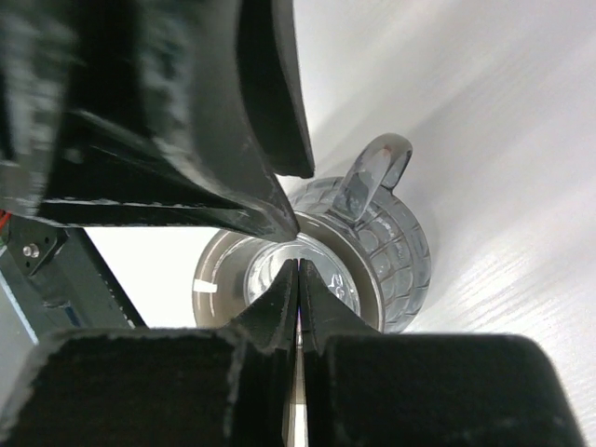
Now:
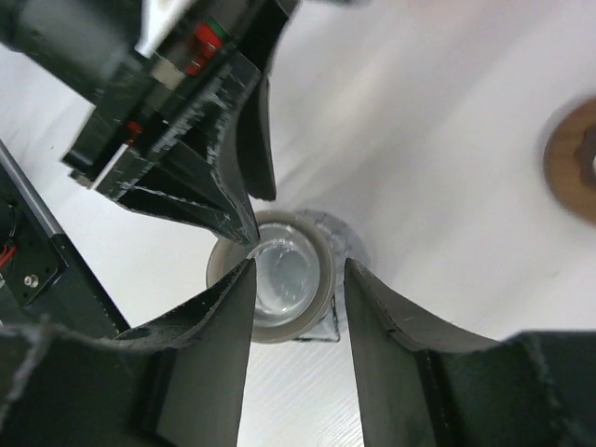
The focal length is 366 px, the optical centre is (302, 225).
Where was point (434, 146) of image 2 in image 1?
[559, 122]
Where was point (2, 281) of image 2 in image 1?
[3, 247]
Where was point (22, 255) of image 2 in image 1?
[19, 219]
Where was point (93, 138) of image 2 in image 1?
moved
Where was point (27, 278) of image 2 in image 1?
[26, 249]
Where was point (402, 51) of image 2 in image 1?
out of view
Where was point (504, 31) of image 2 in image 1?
out of view
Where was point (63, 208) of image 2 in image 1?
hidden
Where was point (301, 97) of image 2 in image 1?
[355, 30]
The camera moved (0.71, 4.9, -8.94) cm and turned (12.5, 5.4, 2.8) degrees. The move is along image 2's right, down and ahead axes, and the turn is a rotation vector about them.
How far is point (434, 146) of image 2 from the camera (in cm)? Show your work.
Same point in image 1: (559, 122)
Lens distortion: small
Corrected for the turn = (559, 122) rotated by (-12.5, -5.4, -2.8) degrees = (499, 197)
Disparity in x = 499 - 434 = 65 px
Pixels from centre = 499 - 302 = 197 px
Depth = (focal length * move right - pixels from centre * move ahead) / disparity = (366 * 0.71 - 197 * (-8.94)) / 65 = (259.86 - (-1761.18)) / 65 = 2021.04 / 65 = 31.1 cm
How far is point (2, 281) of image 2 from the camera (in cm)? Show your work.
Same point in image 1: (3, 247)
Lens distortion: small
Corrected for the turn = (3, 247) rotated by (-12.5, -5.4, -2.8) degrees = (-72, 353)
Disparity in x = -72 - 2 = -74 px
Pixels from centre = -72 - 302 = -374 px
Depth = (focal length * move right - pixels from centre * move ahead) / disparity = (366 * 0.71 - (-374) * (-8.94)) / (-74) = (259.86 - 3343.56) / (-74) = -3083.7 / (-74) = 41.7 cm
